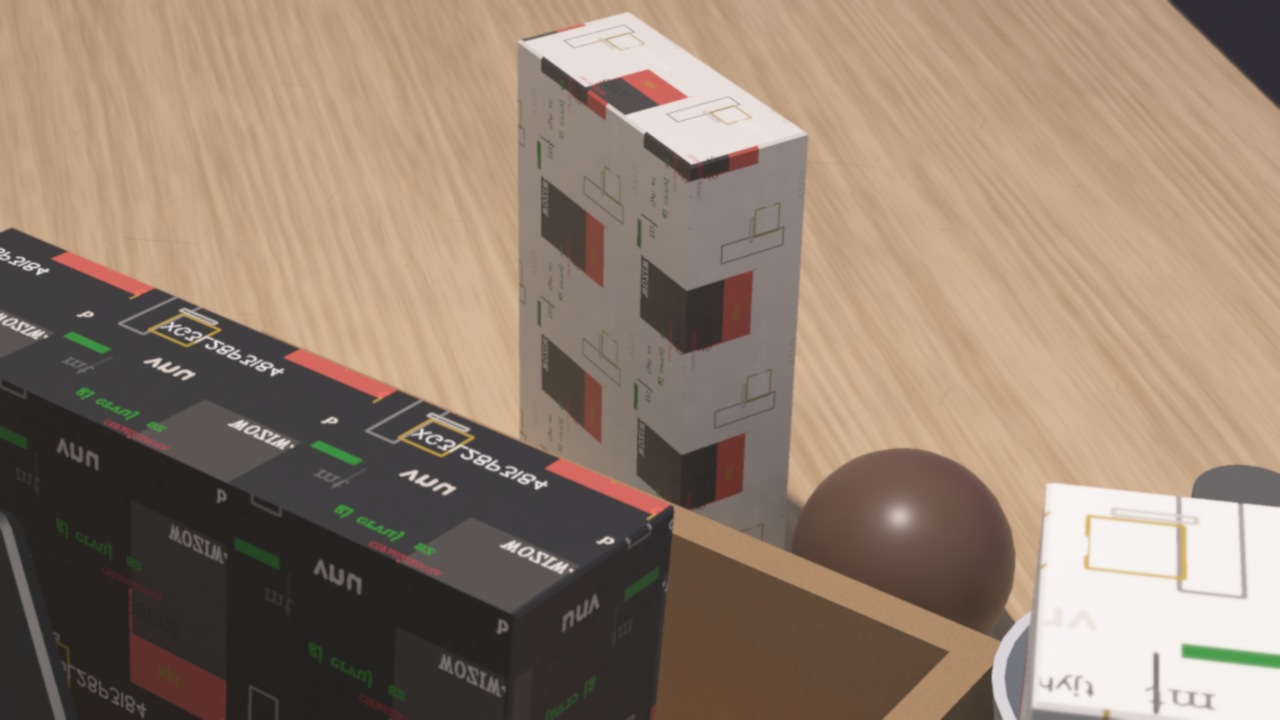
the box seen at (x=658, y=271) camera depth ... 0.764 m
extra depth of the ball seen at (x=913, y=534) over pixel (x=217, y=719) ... 0.168 m
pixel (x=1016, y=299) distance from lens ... 0.993 m
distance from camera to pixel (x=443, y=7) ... 1.200 m
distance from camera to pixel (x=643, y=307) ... 0.777 m
